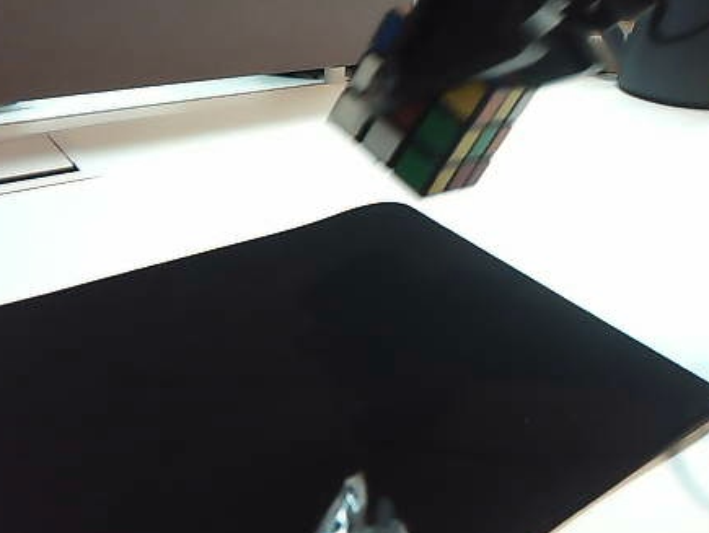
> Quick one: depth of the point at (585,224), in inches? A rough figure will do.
21
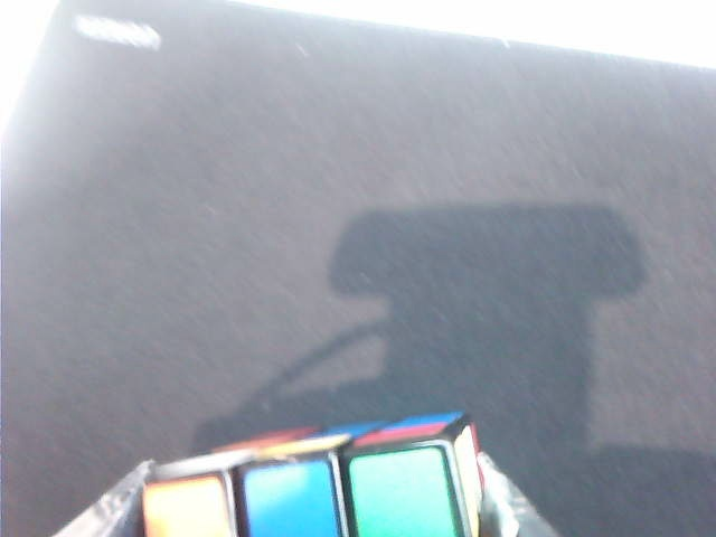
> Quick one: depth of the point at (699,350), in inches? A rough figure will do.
5
